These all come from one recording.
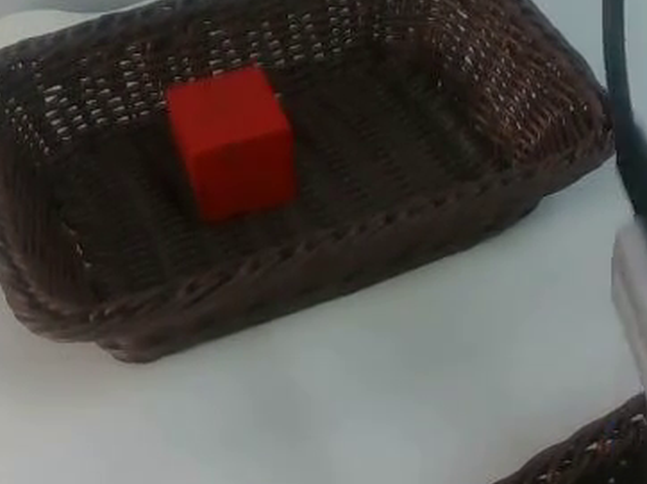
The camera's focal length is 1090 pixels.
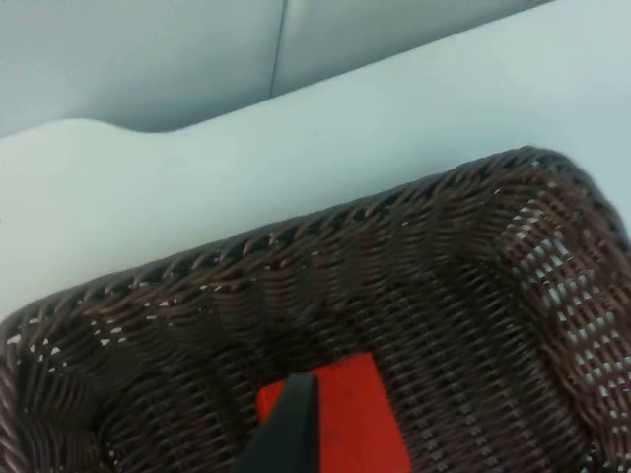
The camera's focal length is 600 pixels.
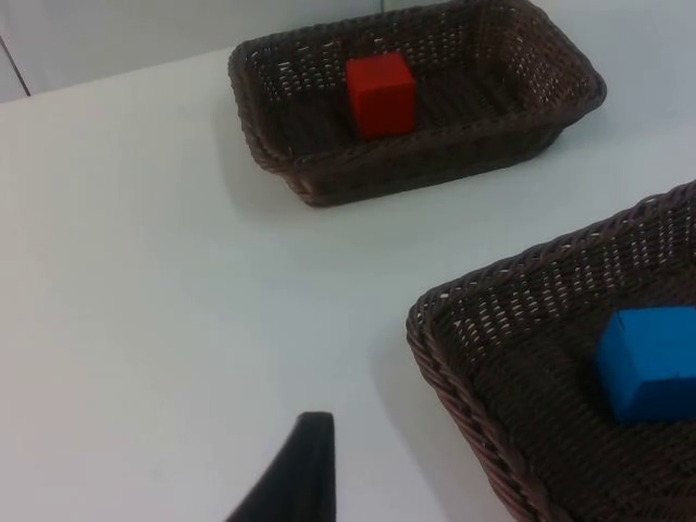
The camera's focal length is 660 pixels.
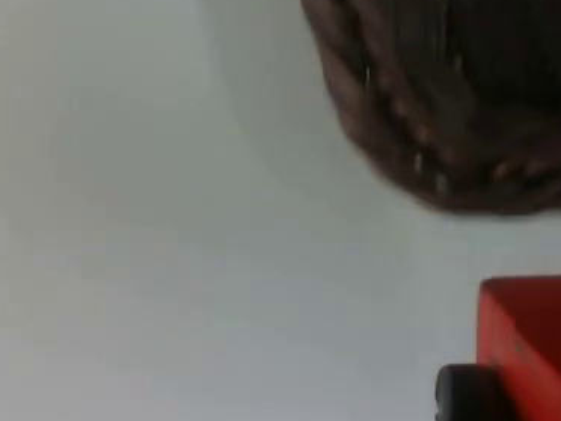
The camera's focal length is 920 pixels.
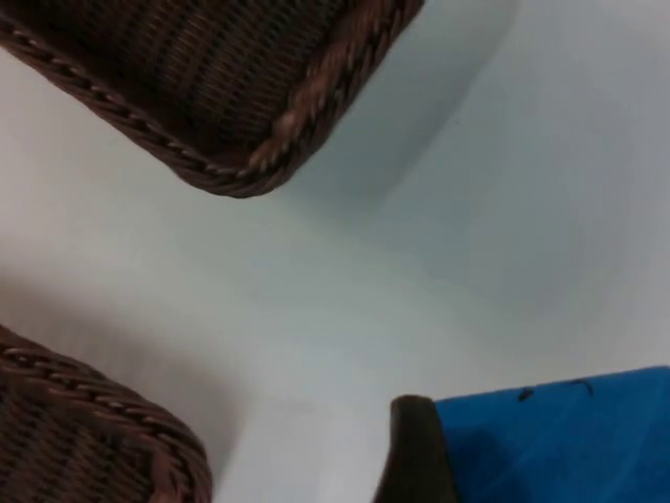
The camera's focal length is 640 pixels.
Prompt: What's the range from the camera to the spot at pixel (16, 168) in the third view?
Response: 62.3 cm

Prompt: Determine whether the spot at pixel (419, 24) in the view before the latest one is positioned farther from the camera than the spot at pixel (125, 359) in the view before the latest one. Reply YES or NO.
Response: NO

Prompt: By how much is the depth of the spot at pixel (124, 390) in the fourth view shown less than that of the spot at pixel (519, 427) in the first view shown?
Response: 23.4 cm

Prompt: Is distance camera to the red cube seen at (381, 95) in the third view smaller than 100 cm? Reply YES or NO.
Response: YES

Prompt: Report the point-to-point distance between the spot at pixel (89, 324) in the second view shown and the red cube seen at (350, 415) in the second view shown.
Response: 11.1 cm

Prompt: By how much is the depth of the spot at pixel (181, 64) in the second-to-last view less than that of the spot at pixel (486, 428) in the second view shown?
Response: 4.6 cm

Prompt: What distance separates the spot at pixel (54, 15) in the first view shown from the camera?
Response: 68.1 cm

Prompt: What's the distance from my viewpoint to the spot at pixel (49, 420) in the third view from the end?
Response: 44.9 cm

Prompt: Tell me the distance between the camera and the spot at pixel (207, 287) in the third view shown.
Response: 51.6 cm

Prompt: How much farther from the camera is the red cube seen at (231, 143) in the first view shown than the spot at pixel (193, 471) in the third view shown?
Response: 8.9 cm

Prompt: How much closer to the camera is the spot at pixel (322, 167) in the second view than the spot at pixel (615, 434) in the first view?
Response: 6.1 cm

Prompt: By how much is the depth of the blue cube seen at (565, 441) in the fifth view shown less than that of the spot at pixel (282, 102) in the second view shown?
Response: 26.2 cm

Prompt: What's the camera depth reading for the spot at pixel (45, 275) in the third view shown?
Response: 53.4 cm

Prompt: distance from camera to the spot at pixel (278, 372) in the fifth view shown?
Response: 35.1 cm

